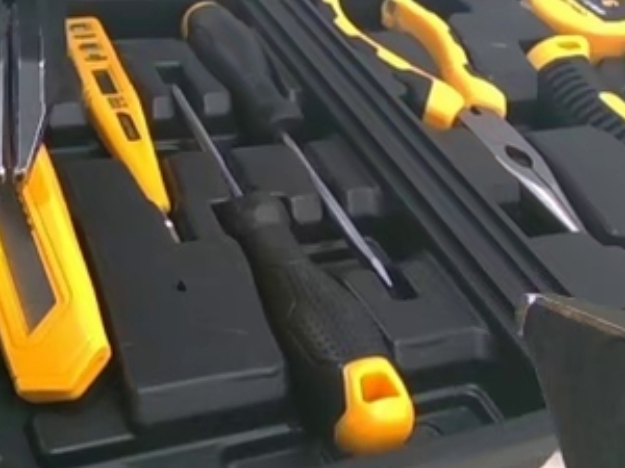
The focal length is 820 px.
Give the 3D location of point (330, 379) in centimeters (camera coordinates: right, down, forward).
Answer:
(0.3, 3.5, 19.8)

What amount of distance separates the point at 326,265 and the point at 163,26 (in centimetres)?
14.4

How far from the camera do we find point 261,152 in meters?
0.264

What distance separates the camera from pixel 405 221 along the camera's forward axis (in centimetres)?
25.5

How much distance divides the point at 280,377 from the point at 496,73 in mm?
180

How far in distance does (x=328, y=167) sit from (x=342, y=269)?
0.151 ft

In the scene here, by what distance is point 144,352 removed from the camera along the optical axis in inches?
7.67

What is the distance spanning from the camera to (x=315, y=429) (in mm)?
199

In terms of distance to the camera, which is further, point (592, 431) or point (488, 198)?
point (488, 198)

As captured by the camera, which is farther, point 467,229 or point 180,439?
point 467,229

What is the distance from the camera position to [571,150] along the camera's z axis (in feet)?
0.973

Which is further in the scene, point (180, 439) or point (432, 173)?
point (432, 173)

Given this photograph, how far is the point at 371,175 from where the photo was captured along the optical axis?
0.269m

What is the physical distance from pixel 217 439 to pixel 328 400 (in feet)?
0.092

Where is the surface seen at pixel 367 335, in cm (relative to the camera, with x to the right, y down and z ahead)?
(1.3, 2.5, 20.8)

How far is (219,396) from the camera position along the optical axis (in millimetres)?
195

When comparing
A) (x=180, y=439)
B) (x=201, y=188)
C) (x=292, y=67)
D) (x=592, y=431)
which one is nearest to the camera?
(x=592, y=431)

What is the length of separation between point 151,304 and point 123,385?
0.025 meters

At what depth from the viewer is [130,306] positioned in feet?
0.669

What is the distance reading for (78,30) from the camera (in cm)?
29.8

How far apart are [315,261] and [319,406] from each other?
50 mm

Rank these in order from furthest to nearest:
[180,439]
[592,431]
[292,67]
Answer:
[292,67], [180,439], [592,431]

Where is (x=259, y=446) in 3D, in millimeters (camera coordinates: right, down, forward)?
(-13, 50, 192)
